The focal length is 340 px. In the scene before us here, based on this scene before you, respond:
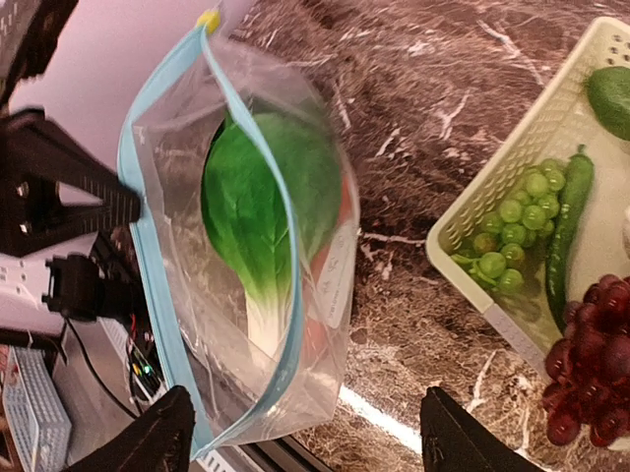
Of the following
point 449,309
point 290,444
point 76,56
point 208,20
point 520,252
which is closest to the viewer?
point 208,20

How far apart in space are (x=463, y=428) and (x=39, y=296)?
0.46m

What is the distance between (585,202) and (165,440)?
1.032ft

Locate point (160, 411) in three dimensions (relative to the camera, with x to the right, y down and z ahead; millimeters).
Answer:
(-38, 46, 75)

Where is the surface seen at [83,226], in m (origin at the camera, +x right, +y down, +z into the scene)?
(-0.115, -0.005, 0.148)

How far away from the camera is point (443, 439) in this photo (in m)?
0.07

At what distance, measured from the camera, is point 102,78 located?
0.47 meters

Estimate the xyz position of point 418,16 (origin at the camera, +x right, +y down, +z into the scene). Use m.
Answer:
(0.153, -0.299, 0.372)

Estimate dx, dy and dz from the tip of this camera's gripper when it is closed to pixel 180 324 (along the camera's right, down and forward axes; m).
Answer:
(-0.064, -0.007, 0.067)

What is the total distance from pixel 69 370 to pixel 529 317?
0.78 meters

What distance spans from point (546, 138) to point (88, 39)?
0.66 meters

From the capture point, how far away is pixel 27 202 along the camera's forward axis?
0.13 m

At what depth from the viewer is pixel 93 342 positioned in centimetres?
51.8

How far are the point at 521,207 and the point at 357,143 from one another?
198 millimetres

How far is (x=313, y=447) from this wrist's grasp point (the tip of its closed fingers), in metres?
0.25

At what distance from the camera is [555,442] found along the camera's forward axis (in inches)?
4.78

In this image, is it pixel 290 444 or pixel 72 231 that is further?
pixel 290 444

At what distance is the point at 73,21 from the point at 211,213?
531 millimetres

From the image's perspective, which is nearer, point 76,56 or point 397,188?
point 397,188

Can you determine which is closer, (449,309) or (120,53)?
(449,309)

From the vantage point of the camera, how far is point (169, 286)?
0.16m

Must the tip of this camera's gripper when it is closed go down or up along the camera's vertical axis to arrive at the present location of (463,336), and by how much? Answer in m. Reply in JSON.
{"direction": "down", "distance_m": 0.034}

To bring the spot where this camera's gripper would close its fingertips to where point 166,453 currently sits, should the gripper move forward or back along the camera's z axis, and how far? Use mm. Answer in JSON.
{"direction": "back", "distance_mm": 18}

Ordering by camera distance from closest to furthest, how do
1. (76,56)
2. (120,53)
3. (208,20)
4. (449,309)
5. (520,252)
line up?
(208,20) < (520,252) < (449,309) < (76,56) < (120,53)

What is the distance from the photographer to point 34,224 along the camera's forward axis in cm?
13.5

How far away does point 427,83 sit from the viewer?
341 mm

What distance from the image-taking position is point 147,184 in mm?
154
